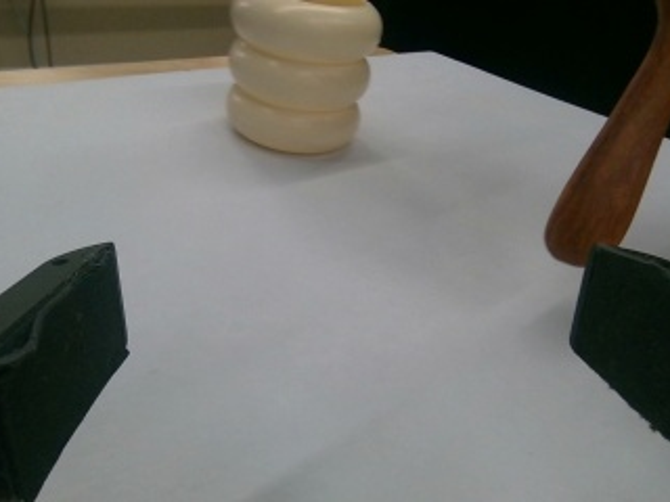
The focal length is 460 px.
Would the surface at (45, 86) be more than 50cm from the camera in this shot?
No
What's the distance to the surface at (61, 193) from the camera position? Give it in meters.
It's roughly 0.246m from the lens.
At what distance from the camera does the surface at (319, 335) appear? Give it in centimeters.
Estimated at 20.0cm.
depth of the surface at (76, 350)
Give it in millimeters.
70mm from the camera.
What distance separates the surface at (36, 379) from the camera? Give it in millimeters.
The depth is 60mm.
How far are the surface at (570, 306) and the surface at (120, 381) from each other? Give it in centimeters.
Straight line: 22.5cm.
